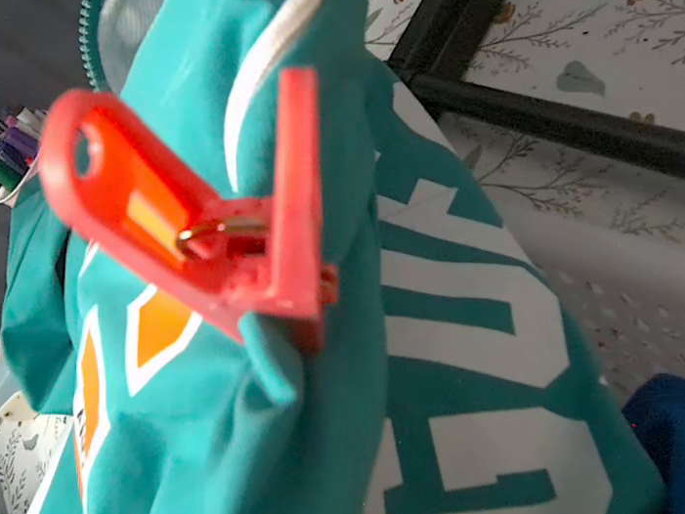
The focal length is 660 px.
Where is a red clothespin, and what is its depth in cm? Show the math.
Location: (235, 256)
Edge pixels: (80, 234), (321, 208)
Span in pixels = √((321 - 80)² + (234 - 208)²) = 242 px
Real span ≈ 2.7 cm
Depth = focal length · real span / span in pixels = 660 · 2.7 / 242 = 7.4 cm
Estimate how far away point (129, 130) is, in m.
0.07
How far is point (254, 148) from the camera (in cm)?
8.7
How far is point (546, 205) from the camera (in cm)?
34.5
